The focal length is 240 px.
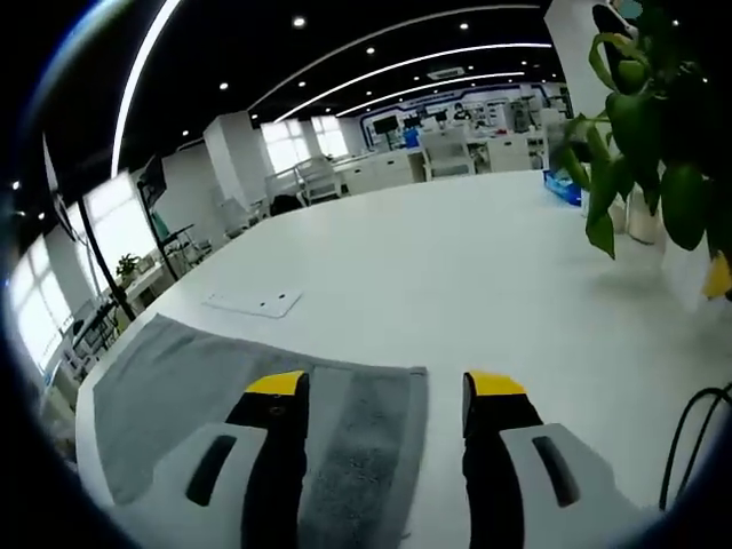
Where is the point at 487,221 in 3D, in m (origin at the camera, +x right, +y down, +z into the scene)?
(0.177, -0.075, 0.360)

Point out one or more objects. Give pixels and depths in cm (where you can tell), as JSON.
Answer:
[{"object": "plant", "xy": [652, 126]}, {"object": "white table", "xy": [458, 263], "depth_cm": 28.1}]

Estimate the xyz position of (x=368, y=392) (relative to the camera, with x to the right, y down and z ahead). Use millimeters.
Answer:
(-7, 94, 164)

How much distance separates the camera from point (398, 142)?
5.18 m

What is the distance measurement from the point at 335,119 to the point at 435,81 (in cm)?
291.6

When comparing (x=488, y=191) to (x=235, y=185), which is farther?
(x=235, y=185)

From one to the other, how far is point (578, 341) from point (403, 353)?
0.15m

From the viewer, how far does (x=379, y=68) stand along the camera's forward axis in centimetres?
375.6

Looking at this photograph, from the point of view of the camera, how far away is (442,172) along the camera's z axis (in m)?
2.20

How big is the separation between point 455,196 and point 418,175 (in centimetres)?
207.8

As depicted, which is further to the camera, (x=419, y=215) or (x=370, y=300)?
(x=419, y=215)

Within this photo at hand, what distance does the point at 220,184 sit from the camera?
12.552ft

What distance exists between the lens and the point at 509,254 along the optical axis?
26.4 centimetres

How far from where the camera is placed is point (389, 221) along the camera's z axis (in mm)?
487

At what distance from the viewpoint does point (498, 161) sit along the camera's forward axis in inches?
76.25

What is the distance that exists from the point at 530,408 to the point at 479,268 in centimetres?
21.2

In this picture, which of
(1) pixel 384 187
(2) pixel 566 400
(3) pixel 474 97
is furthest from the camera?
(3) pixel 474 97

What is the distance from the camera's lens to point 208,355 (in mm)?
252
